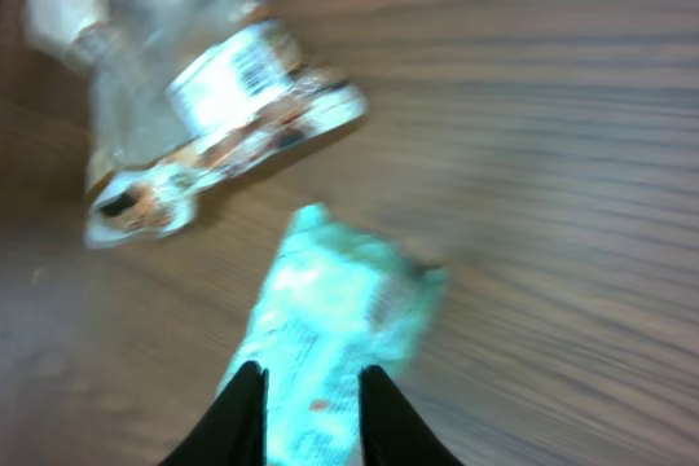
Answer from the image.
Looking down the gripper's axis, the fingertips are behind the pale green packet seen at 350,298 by 9.4cm.
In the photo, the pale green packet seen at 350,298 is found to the right of the gripper.
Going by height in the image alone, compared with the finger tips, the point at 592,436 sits lower.
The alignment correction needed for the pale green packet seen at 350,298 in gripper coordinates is 1.1cm to the right and 3.9cm down.
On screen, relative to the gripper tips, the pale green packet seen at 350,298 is higher.
